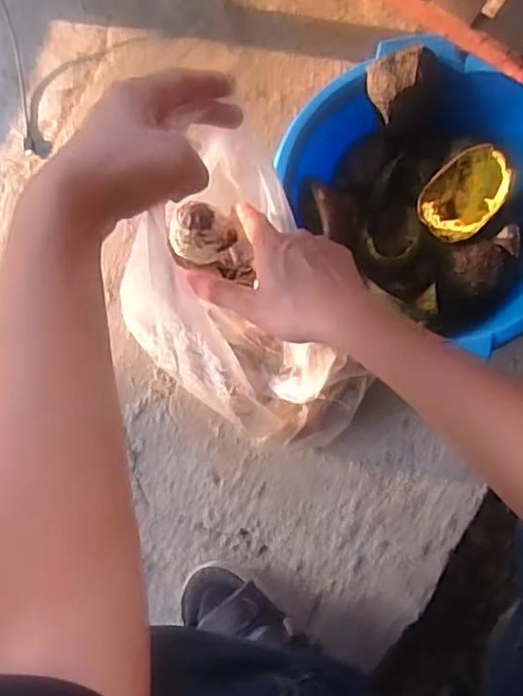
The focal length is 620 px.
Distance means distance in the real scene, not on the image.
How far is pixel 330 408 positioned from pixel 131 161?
376 mm

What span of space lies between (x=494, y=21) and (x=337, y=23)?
0.277 m

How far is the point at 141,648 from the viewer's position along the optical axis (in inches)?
9.69

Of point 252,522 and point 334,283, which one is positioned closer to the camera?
point 334,283

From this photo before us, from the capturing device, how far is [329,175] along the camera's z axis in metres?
0.693

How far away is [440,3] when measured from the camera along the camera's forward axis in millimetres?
549

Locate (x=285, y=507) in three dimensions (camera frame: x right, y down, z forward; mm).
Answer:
(27, 181, 686)

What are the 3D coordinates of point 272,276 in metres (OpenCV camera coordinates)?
(0.009, -0.052, 0.463)

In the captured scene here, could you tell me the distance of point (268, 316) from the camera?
0.460 metres

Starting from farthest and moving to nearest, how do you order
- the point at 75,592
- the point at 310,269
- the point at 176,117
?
the point at 310,269 → the point at 176,117 → the point at 75,592

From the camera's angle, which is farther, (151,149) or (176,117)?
(176,117)

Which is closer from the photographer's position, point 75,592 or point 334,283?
point 75,592

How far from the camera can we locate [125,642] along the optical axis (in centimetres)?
23.9

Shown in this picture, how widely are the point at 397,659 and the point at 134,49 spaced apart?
0.814 m

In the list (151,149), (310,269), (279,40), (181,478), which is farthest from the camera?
(279,40)

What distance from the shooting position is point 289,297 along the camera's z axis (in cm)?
45.3

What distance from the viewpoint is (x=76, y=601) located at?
0.232m

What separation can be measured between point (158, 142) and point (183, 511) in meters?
0.455

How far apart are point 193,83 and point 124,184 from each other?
12.2 cm

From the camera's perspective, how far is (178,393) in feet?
2.344

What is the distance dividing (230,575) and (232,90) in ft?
1.569

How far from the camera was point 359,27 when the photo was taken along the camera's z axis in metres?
0.770

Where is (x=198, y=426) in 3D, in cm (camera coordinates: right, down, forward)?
(-7.1, 9.1, 70.7)
